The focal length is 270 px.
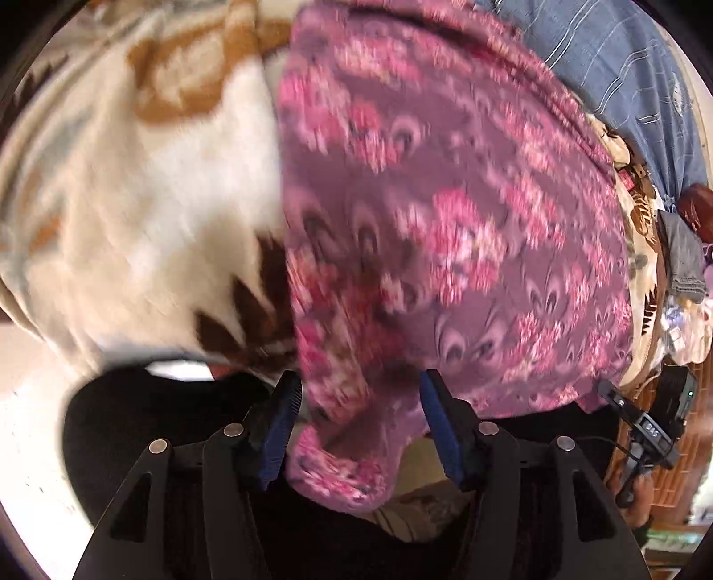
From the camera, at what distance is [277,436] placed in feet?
0.26

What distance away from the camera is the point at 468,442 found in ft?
0.23

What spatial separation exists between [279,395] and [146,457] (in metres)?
0.05

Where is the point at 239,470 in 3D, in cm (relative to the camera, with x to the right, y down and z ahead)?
(-3.3, 4.7, 6.0)

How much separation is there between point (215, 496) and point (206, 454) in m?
0.02

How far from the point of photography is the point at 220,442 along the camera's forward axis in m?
0.07

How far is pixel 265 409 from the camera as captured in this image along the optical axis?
8.5cm

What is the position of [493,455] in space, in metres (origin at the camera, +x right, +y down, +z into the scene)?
(0.039, 0.044, 0.062)

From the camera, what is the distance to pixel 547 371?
14.3 cm

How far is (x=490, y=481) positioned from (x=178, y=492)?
0.08 m

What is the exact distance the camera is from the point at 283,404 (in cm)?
9.0

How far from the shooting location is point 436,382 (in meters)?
0.10

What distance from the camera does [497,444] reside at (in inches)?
2.60
